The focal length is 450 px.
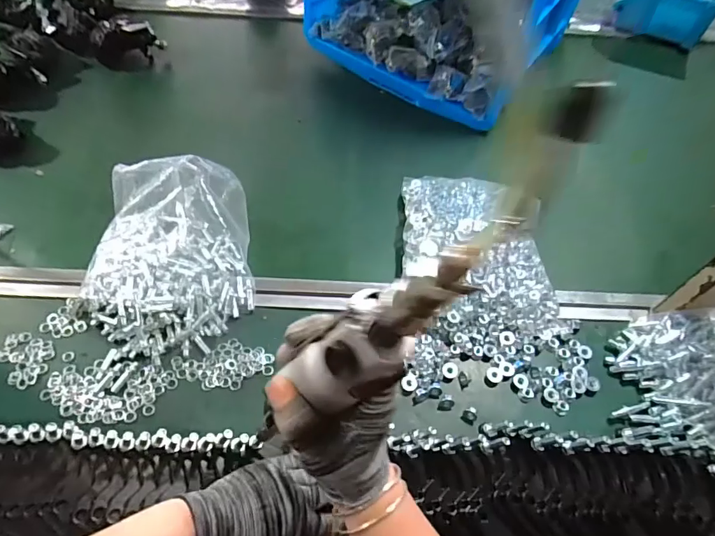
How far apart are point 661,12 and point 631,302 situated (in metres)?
0.664

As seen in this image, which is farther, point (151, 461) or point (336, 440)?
point (151, 461)

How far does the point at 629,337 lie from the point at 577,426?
12.8 cm

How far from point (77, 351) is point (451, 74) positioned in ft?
2.213

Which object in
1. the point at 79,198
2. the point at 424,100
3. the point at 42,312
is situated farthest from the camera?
the point at 424,100

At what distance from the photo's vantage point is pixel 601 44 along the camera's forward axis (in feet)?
3.210

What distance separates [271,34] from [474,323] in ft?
2.434

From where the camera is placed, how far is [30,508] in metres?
0.394

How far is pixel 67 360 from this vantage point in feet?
1.633

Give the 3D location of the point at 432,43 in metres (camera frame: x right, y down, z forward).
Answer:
(0.120, -0.357, 0.747)

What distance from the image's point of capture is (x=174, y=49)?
2.802 feet

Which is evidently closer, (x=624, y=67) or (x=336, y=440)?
(x=336, y=440)

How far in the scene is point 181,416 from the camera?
18.47 inches

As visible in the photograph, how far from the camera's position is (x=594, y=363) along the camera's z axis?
1.690 ft

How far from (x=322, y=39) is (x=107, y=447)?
28.23 inches

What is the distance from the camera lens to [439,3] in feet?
2.498

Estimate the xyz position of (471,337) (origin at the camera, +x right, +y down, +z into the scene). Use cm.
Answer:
(13.3, 8.2, 51.9)

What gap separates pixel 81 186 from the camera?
0.654 metres

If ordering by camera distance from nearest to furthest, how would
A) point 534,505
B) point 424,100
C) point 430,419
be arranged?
point 534,505, point 430,419, point 424,100

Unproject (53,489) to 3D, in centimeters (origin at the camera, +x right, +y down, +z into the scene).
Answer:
(-28.0, 20.6, 40.3)

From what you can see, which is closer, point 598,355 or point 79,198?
point 598,355

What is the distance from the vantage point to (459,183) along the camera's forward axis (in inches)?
25.11

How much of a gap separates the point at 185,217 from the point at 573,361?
0.488 meters
